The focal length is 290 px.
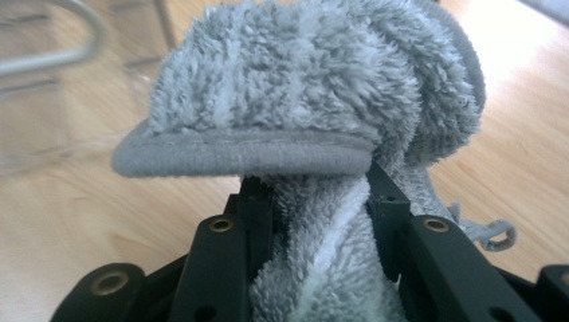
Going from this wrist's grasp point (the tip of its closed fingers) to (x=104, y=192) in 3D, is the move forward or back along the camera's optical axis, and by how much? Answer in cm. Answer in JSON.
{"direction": "forward", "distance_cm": 10.4}

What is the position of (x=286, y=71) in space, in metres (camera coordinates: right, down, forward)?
(0.001, -0.022, 0.074)

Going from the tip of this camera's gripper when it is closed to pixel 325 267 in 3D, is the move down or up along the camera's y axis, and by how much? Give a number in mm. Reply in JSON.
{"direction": "down", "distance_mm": 19}

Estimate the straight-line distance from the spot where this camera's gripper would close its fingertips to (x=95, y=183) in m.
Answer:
0.18

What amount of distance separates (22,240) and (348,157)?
0.24 metres

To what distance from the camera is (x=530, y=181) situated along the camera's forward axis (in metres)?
0.26

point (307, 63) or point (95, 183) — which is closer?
point (307, 63)

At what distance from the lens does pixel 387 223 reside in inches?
2.99

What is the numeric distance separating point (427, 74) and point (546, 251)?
250 mm

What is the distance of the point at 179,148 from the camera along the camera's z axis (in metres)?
0.07

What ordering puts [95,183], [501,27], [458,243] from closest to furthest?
[458,243], [95,183], [501,27]

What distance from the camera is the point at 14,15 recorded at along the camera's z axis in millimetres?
274

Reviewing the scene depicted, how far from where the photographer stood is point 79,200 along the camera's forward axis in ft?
0.70

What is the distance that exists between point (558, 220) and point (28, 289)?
40.5cm

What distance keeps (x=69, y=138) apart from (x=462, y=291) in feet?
0.90

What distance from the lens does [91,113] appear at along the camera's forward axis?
242 millimetres

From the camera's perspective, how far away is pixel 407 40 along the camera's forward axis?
81mm

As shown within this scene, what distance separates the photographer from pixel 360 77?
0.08m

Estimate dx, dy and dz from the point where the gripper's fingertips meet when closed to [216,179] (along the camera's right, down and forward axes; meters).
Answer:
(-0.062, 0.008, 0.117)

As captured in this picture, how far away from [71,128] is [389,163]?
250 mm

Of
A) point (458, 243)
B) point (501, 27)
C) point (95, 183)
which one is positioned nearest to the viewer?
point (458, 243)

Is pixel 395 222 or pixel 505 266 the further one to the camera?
pixel 505 266

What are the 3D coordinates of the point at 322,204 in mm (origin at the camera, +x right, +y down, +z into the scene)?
(10, 12, 77)

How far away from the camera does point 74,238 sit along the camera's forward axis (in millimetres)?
202

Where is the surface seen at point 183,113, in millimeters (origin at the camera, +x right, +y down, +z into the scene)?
(-25, -12, 73)

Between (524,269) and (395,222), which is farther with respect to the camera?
(524,269)

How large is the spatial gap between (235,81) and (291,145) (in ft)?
0.07
